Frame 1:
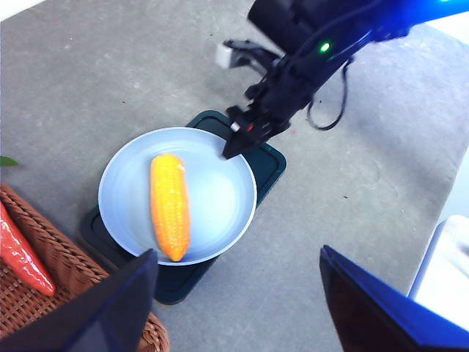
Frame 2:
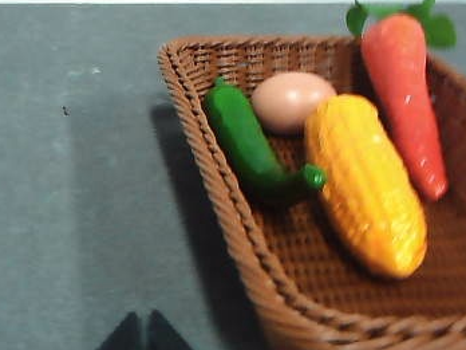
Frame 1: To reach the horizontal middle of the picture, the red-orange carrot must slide right.
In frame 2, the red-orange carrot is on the right.
